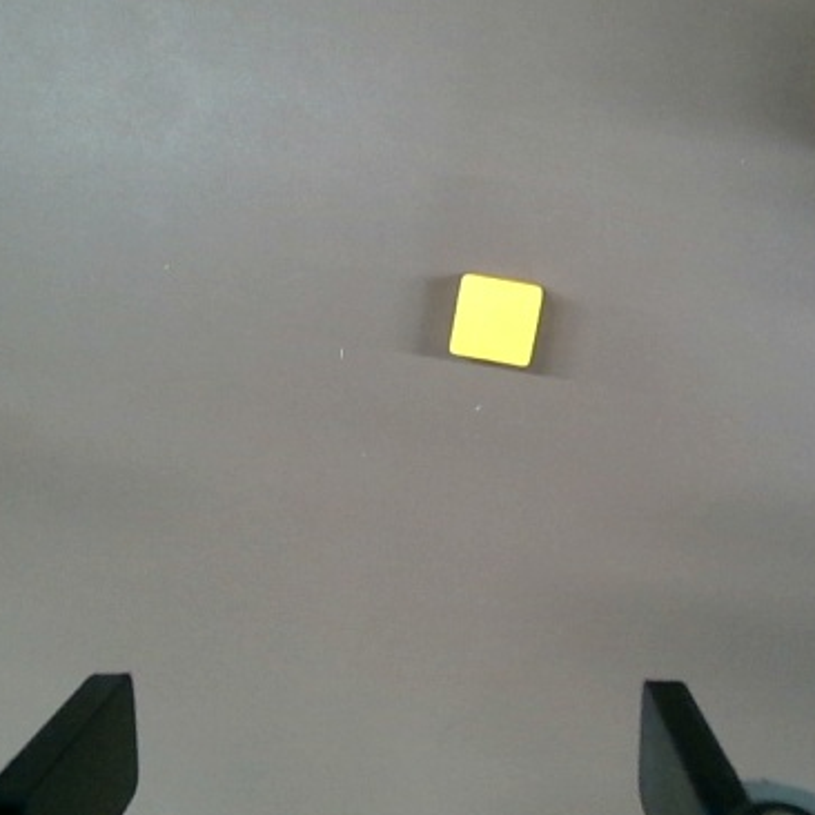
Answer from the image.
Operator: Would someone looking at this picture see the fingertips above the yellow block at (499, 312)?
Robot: no
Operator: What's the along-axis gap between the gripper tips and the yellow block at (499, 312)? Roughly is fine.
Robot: around 14 in
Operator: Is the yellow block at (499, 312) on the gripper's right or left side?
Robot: right
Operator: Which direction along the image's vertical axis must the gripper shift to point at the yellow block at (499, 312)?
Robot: up
